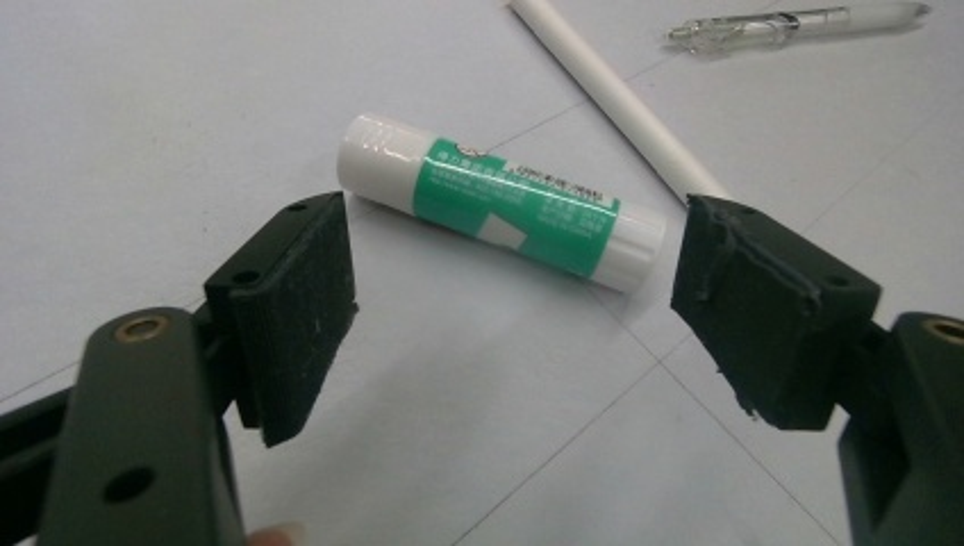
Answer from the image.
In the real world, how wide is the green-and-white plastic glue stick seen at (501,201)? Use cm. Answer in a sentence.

Side to side, the width of the green-and-white plastic glue stick seen at (501,201) is about 2.4cm.

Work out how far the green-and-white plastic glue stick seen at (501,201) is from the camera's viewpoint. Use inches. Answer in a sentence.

From where the picture was taken, the green-and-white plastic glue stick seen at (501,201) is about 5.5in away.

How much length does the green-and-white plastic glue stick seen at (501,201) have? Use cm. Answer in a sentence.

Taking its longest dimension, the green-and-white plastic glue stick seen at (501,201) measures about 9.6cm.

